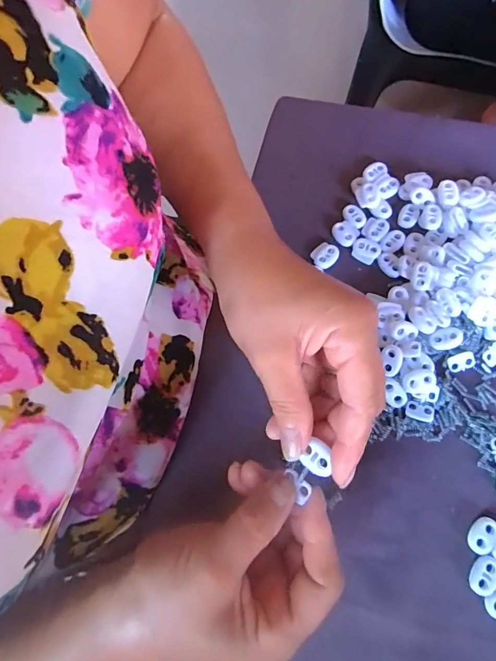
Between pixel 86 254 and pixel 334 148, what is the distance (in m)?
0.271

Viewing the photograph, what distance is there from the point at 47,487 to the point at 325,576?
134mm

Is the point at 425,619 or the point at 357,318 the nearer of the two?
the point at 357,318

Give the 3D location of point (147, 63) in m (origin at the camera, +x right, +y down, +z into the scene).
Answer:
(-0.065, -0.176, 0.260)

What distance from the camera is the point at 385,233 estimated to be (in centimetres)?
31.5

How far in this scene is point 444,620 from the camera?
0.796 feet

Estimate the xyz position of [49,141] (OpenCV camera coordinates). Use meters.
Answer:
(-0.072, -0.069, 0.148)

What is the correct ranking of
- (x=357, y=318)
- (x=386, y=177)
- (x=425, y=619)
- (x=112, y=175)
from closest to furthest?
(x=112, y=175) < (x=357, y=318) < (x=425, y=619) < (x=386, y=177)

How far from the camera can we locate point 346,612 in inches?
9.86

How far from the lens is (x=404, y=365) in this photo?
0.913 feet

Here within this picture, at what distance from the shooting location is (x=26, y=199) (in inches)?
6.09

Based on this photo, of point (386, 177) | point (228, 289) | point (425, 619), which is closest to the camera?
point (228, 289)

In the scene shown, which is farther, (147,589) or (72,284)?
(147,589)

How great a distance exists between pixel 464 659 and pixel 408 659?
0.032 meters

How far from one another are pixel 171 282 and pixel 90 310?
11.6 centimetres

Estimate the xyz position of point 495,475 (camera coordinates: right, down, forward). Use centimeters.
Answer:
(16.4, 9.5, 25.9)

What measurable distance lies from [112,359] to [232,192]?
11.7 centimetres

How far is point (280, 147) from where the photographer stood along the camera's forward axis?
35.5 centimetres

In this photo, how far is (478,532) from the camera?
250mm

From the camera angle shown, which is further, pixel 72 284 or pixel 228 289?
pixel 228 289

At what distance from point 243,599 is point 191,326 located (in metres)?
0.164

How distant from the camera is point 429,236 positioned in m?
0.310

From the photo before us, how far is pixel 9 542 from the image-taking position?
0.541 ft
